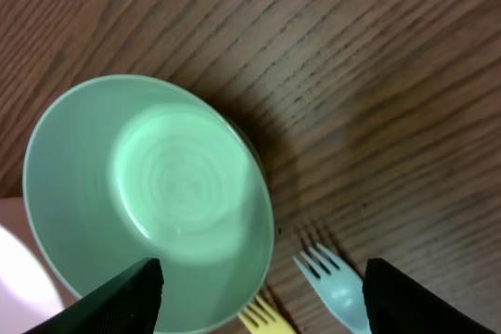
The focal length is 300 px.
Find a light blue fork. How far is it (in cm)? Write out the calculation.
Position in the image: (338, 284)
Edges: (323, 301), (357, 276)
Apparent size = √((357 - 323)² + (301 - 276)²) = 42 px
Actual size ≈ 2.4 cm
Depth = focal length · actual size / apparent size = 300 · 2.4 / 42 = 17.1 cm
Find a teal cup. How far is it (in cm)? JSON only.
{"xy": [146, 186], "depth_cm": 17.6}
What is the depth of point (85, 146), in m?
0.152
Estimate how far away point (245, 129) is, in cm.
15.9
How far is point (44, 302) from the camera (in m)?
0.220
